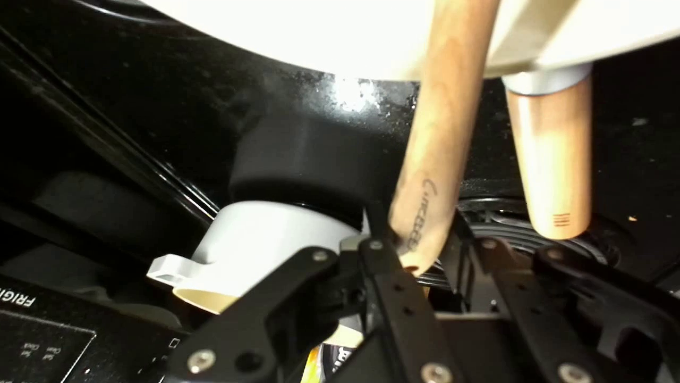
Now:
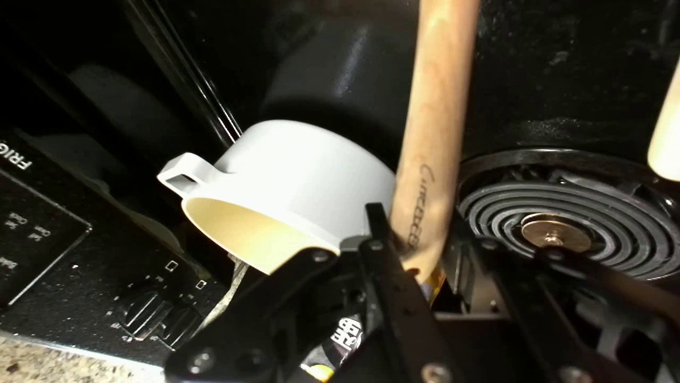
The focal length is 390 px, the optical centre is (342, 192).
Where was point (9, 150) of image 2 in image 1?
[15, 294]
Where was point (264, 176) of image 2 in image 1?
[240, 261]
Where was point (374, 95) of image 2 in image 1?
[321, 175]
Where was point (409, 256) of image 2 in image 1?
moved
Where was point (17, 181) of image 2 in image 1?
[26, 316]
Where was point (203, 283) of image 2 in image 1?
hidden
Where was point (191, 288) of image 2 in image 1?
hidden
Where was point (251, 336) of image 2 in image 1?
on the gripper
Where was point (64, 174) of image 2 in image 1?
[64, 298]
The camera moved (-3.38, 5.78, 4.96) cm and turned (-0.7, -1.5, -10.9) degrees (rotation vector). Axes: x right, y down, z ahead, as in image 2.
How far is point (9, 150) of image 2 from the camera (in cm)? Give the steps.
Match in image 1: (15, 294)
Lens distortion: small
Without the rotation = (15, 294) rotated by (0.7, 1.5, 10.9) degrees = (20, 226)
Disparity in y = 226 - 150 = 76 px
Pixels from centre = 226 - 192 = 34 px
Depth = (focal length · move down - pixels from centre · move ahead) / disparity = (390 · 5.78 - 34 · 4.96) / 76 = (2254.2 - 168.64) / 76 = 2085.56 / 76 = 27.4 cm
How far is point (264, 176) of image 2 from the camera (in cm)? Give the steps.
Match in image 1: (240, 261)
Lens distortion: small
Without the rotation = (240, 261) rotated by (0.7, 1.5, 10.9) degrees = (240, 236)
Disparity in y = 236 - 176 = 60 px
Pixels from centre = 236 - 192 = 44 px
Depth = (focal length · move down - pixels from centre · move ahead) / disparity = (390 · 5.78 - 44 · 4.96) / 60 = (2254.2 - 218.24) / 60 = 2035.96 / 60 = 33.9 cm
